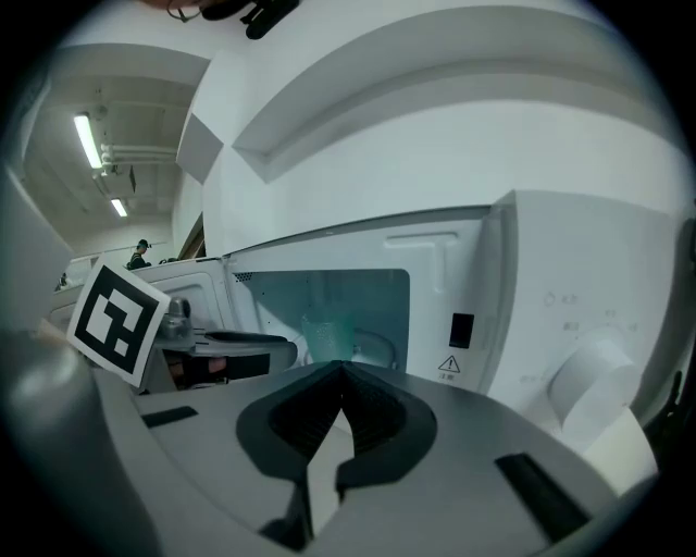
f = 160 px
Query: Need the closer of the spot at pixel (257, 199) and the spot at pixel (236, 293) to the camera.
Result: The spot at pixel (236, 293).
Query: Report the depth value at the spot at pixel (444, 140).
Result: 25.7 centimetres.
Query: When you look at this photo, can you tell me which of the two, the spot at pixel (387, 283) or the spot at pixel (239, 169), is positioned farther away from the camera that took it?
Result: The spot at pixel (239, 169).
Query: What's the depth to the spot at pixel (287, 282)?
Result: 36.7 centimetres.
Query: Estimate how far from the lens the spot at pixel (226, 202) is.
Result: 47.6 centimetres.
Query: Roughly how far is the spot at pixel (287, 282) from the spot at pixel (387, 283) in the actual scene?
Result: 23.2 centimetres.
